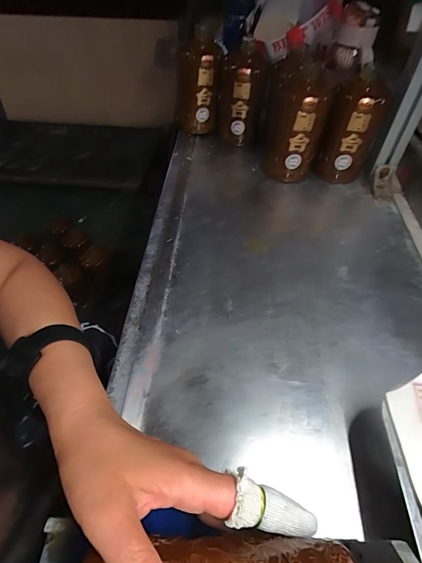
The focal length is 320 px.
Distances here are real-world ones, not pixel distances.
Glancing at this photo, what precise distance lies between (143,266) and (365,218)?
1.266 feet

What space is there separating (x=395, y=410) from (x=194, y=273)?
283 mm

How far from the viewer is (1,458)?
0.792 feet

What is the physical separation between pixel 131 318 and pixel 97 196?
1.406m

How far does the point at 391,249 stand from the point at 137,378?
16.79 inches

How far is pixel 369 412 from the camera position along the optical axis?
1.130 ft

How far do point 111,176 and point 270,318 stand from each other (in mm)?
1508

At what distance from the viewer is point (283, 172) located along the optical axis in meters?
0.601

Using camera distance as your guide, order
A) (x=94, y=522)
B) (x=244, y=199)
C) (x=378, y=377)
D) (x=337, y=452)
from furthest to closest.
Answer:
1. (x=244, y=199)
2. (x=378, y=377)
3. (x=337, y=452)
4. (x=94, y=522)

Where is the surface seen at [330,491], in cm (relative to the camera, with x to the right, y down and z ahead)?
(11.0, 19.3, 29.7)

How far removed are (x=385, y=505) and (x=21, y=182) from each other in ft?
6.414

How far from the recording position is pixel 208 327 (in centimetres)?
40.0

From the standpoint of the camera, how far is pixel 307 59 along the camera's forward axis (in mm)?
538

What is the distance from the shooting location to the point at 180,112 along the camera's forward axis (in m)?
0.672

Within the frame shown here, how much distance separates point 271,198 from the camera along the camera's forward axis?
56.5 centimetres

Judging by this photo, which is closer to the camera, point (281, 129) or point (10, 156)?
point (281, 129)

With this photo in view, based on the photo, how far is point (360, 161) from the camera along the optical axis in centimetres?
59.3

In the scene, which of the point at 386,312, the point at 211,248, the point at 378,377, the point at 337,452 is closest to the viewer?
the point at 337,452

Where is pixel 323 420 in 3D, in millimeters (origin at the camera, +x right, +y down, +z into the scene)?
(117, 146, 337)

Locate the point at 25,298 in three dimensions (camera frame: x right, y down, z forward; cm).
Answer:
(-17.3, 1.5, 30.0)

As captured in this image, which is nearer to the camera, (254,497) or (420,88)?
(254,497)

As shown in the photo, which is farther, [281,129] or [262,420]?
[281,129]

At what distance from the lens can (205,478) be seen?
19.4 cm
